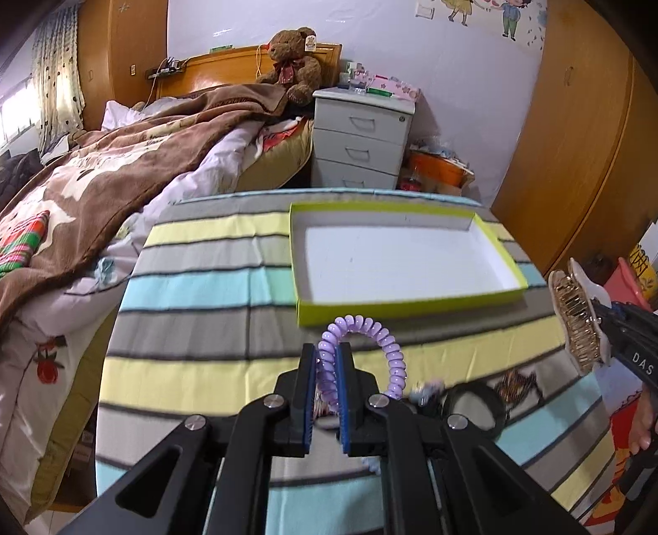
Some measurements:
[request] How far is the point at 174,340 from me, looking through this camera?
[reply] 19.4 centimeters
[request] How far is the point at 470,168 from me, looking through this camera?
[reply] 124.5 centimeters
[request] How far is the point at 391,201 from me, looking through this camera?
[reply] 39.0 centimeters
[request] How far is the point at 518,300 from me, looking through this camera?
[reply] 27.1 centimeters
